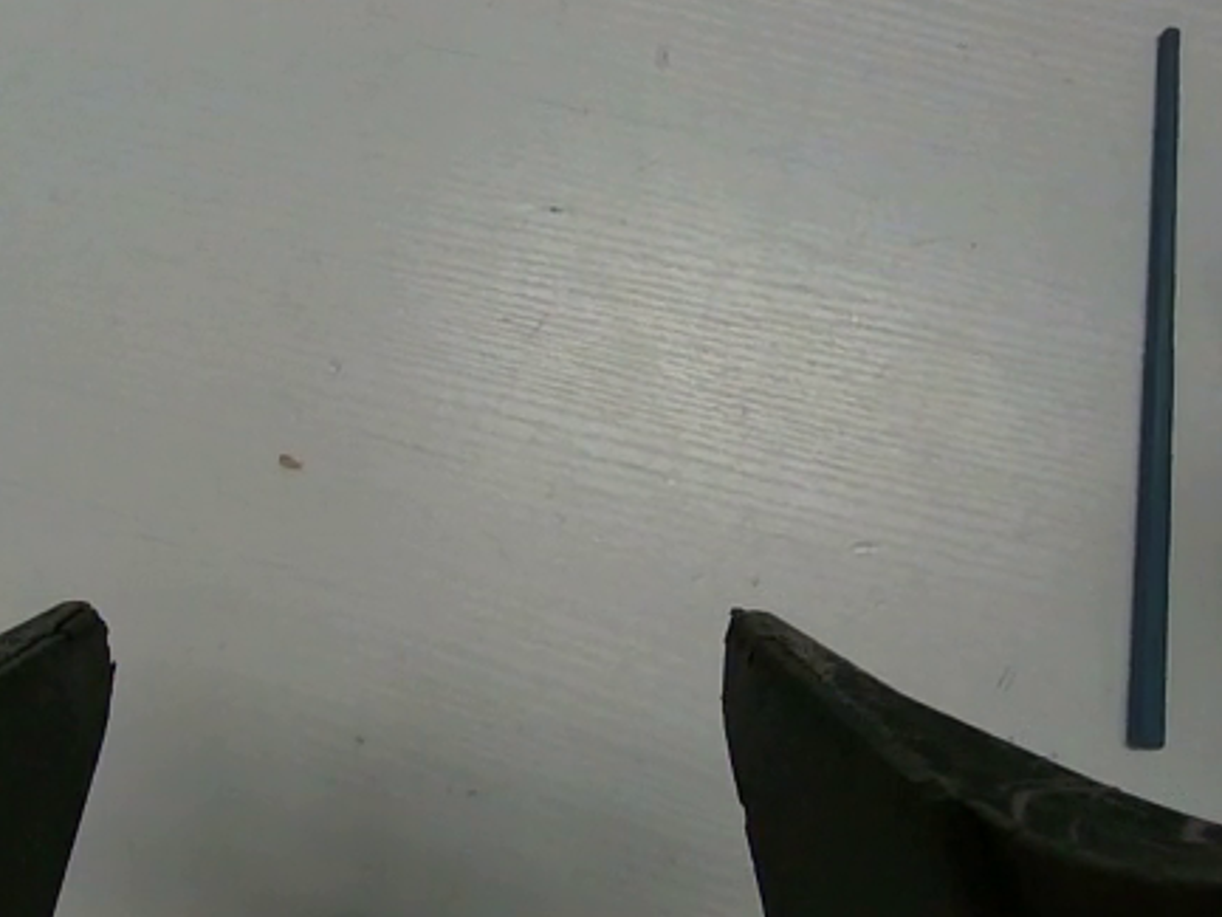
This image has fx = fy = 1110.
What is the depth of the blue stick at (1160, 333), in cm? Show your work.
Physical size: about 18.7 cm
Opposite edges: (1144, 749), (1172, 30)
Apparent size = sqrt((1172 - 1144)^2 + (749 - 30)^2) = 720 px
Distance = focal length * physical size / apparent size = 1110 * 18.7 / 720 = 28.8 cm
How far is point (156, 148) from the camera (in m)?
0.32
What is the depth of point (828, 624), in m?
0.29
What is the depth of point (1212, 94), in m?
0.29
